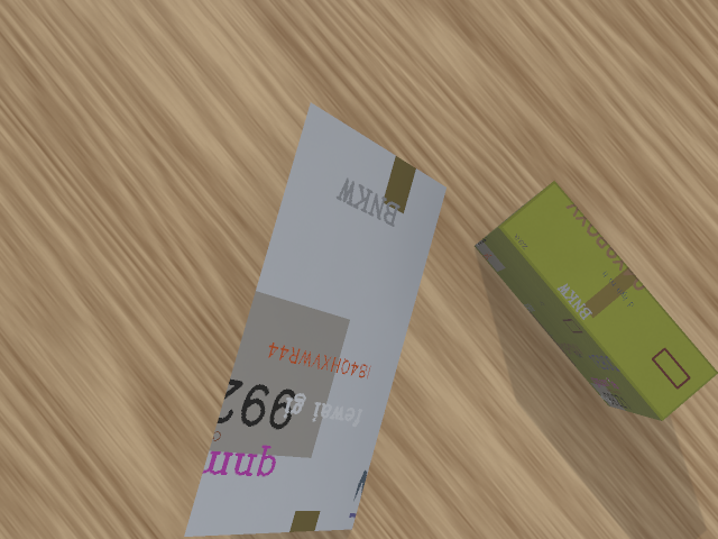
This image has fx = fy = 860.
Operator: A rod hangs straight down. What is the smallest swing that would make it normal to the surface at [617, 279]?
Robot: 0 deg
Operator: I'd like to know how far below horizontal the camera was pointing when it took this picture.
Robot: 86 deg
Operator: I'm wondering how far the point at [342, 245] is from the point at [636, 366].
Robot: 9.5 centimeters
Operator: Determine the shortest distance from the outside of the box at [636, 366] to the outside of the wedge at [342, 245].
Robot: 1.5 centimeters
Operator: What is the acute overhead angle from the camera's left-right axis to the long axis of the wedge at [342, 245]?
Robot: 74 deg
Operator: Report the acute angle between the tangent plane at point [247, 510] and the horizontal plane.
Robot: 55 deg
